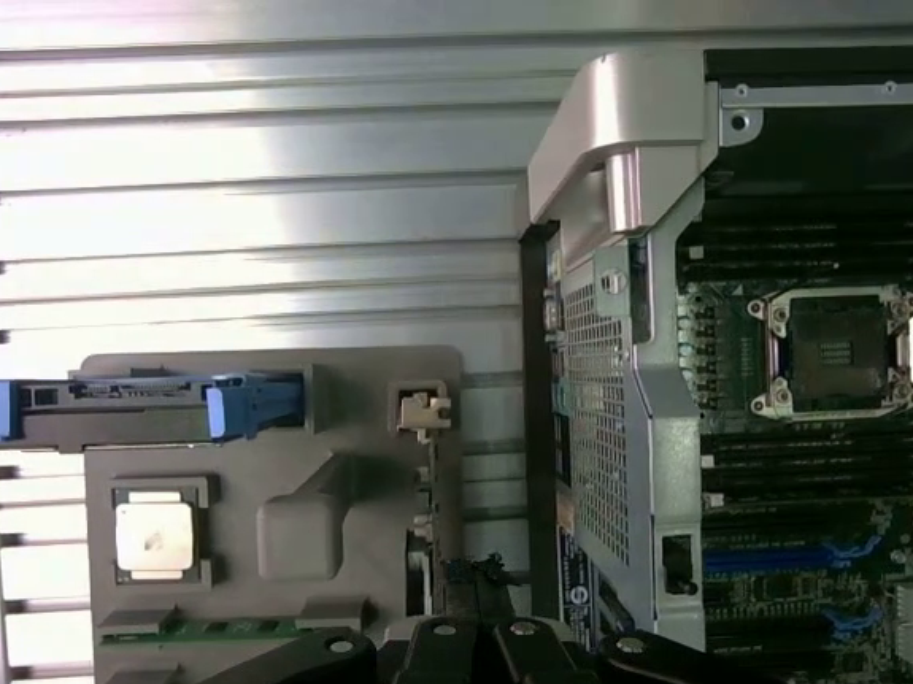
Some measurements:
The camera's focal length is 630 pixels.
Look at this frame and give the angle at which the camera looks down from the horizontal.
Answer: Roughly 87°
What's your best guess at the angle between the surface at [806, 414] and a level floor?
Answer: Roughly 4°
